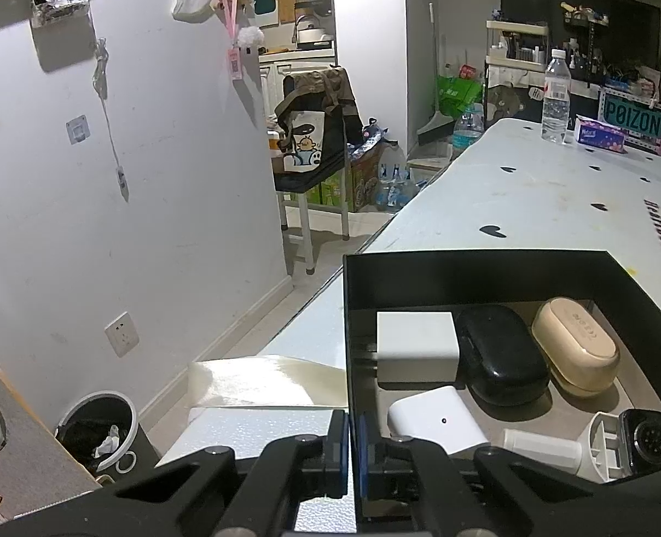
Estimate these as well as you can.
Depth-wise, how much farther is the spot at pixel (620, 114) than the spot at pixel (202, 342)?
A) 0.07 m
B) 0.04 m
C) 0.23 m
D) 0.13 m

C)

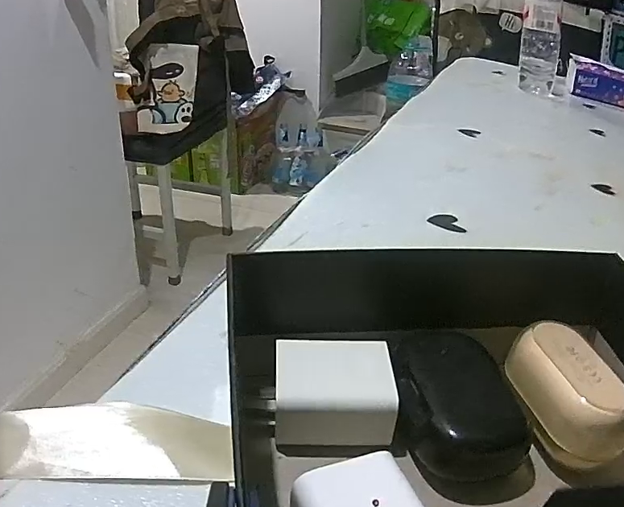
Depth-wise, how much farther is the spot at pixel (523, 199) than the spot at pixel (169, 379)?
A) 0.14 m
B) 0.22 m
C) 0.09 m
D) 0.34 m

B)

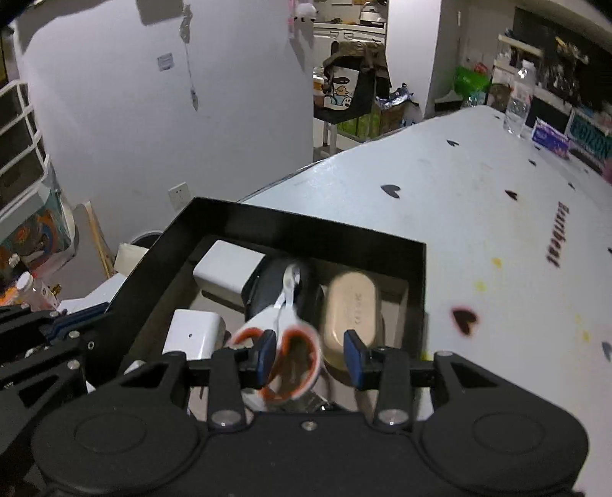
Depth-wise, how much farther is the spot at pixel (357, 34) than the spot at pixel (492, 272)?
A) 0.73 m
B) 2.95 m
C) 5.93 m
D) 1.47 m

D)

